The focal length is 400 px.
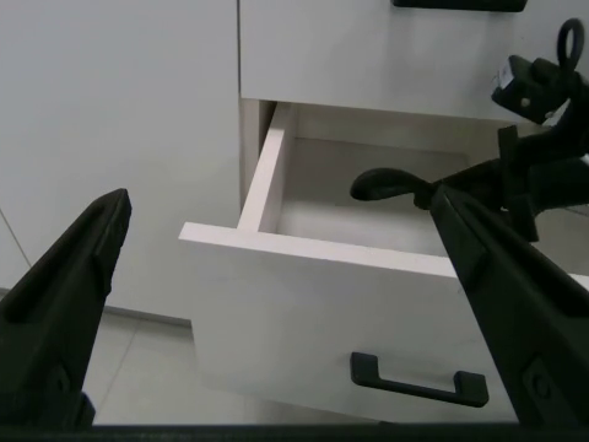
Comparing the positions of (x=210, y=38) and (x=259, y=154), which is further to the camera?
(x=259, y=154)

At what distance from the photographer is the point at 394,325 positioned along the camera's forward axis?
29.7 centimetres

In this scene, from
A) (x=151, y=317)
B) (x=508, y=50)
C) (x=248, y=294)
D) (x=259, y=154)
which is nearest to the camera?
(x=248, y=294)

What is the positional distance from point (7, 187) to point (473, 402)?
61.1cm

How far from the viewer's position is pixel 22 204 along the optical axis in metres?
0.55

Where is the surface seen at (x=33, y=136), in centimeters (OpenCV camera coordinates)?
(-33.0, -10.7, 47.6)

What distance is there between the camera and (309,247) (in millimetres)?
268

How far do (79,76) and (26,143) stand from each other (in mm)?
136

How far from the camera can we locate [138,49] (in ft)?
1.31

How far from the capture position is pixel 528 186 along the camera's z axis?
0.33 metres

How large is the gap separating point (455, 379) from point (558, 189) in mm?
163

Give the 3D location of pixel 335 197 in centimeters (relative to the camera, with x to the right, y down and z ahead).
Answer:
(5.6, -3.4, 58.5)

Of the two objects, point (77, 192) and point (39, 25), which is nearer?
point (39, 25)

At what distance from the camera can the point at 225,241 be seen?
26.7 cm

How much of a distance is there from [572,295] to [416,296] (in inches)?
7.49

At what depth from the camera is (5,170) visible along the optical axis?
513 millimetres

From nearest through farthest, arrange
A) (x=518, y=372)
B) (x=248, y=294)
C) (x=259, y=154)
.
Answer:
1. (x=518, y=372)
2. (x=248, y=294)
3. (x=259, y=154)

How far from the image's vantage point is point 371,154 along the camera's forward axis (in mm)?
657

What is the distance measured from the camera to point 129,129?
458 millimetres

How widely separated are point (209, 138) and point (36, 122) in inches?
8.60

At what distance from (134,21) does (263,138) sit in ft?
0.60

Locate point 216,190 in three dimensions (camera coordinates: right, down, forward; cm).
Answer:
(-10.0, -3.8, 50.1)
